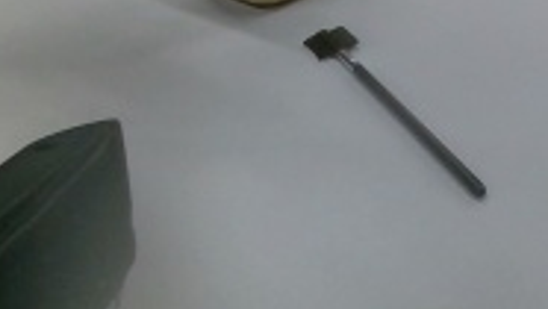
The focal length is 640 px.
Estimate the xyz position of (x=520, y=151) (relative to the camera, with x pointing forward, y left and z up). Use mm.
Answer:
(262, -105, 1)

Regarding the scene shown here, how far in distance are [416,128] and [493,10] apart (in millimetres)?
130

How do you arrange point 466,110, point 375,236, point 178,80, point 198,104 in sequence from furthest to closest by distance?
point 178,80
point 198,104
point 466,110
point 375,236

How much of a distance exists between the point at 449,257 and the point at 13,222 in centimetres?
18.6

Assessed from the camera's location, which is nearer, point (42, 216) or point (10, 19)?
point (42, 216)

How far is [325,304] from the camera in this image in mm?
222

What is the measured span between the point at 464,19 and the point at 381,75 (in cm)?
7.5

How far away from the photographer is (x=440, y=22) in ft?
1.196

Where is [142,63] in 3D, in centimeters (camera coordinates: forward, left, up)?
(38.3, 7.4, 5.3)

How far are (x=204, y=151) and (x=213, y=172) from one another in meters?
0.017

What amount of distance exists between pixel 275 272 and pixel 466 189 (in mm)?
82

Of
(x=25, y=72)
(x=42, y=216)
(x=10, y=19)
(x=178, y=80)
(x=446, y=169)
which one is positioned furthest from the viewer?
(x=10, y=19)

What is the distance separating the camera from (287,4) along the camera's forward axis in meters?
0.415

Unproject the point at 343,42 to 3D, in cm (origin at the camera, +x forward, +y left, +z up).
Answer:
(35.5, -3.9, 6.3)

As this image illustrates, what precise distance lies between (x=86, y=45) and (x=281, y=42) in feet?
0.408

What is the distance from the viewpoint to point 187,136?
31.6 centimetres

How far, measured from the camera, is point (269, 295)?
0.756 ft

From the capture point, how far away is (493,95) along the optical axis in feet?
0.976

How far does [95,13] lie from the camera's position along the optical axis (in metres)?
0.453

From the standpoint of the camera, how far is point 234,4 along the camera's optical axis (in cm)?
42.7

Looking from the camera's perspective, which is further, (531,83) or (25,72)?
(25,72)

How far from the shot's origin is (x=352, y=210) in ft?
0.835
